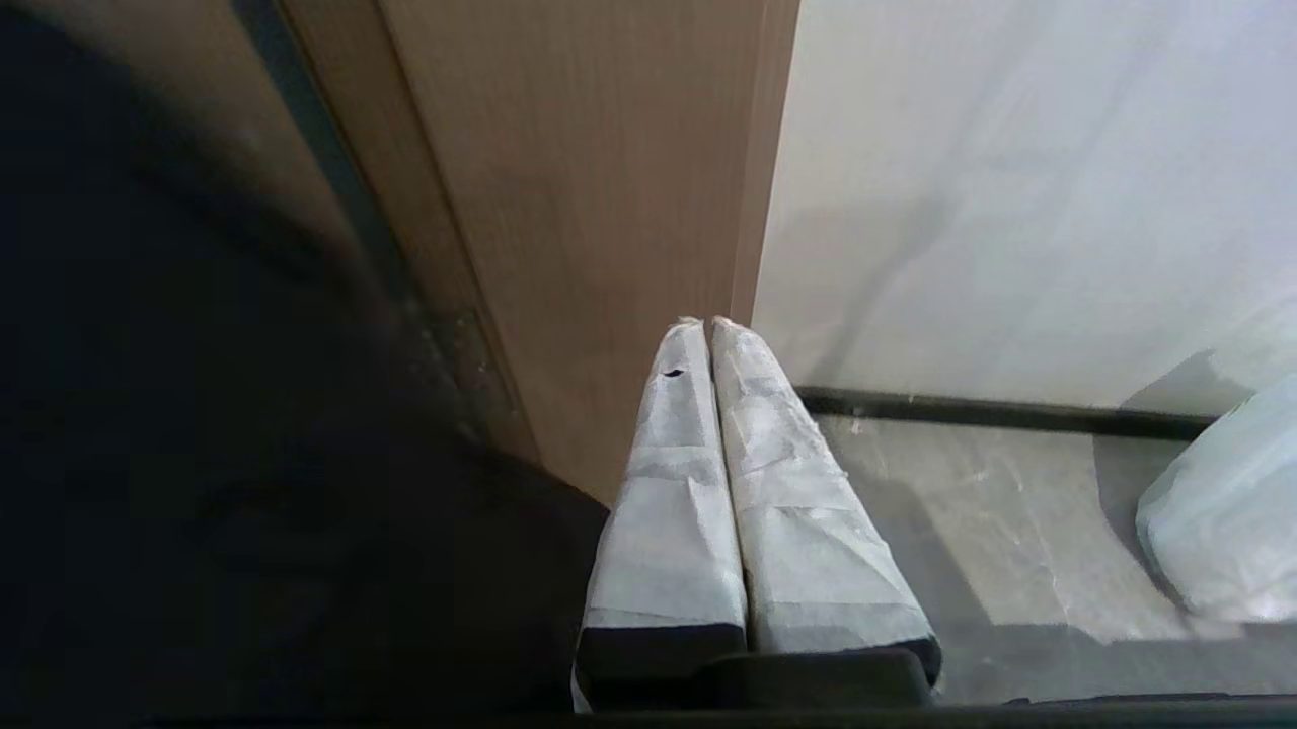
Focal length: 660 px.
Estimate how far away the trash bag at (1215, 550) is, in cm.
68.0
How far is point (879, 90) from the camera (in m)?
0.484
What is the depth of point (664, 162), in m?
0.353
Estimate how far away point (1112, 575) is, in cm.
72.7
